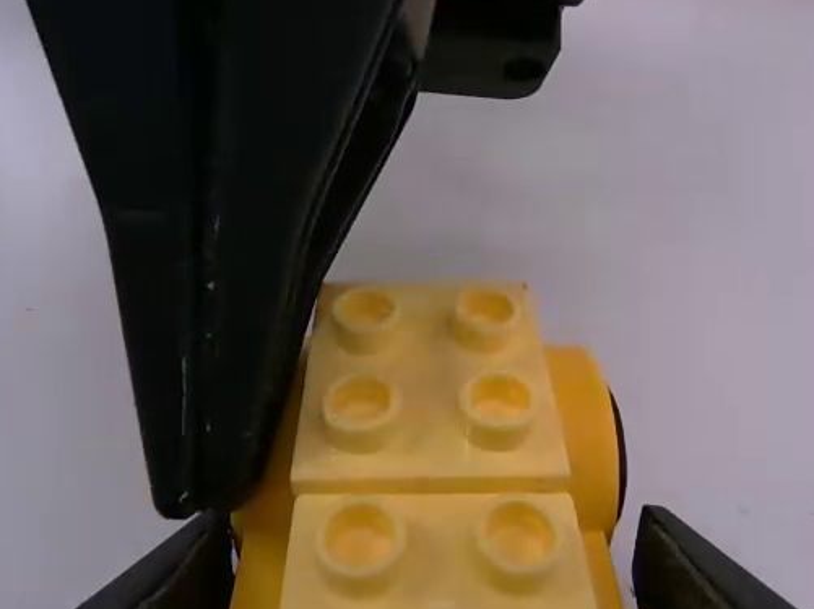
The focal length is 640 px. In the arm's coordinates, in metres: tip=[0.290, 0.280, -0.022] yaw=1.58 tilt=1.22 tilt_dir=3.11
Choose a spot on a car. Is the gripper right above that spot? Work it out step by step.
Car: at (439, 453)
Going straight down, the gripper lands at: (435, 546)
Error right in the picture ≈ -0.002 m
Error up in the picture ≈ 0.000 m
Picture right, in the arm's axes = (cos(yaw), sin(yaw)) = (cos(1.58), sin(1.58)) = (-0.009, 1.000)
Picture up, in the arm's axes = (-sin(yaw), cos(yaw)) = (-1.000, -0.009)
Move = error right * picture right + error up * picture up = -0.002 * (-0.009, 1.000) + 0.000 * (-1.000, -0.009) = (0.000, -0.002) m
New position = tip + move = (0.290, 0.280) + (0.000, -0.002) = (0.290, 0.278) m
Length of the move = sqrt(0.000^2 + (-0.002)^2) = 0.002 m
Lined up (within 0.02 m)? 0.002 < 0.02, so yes
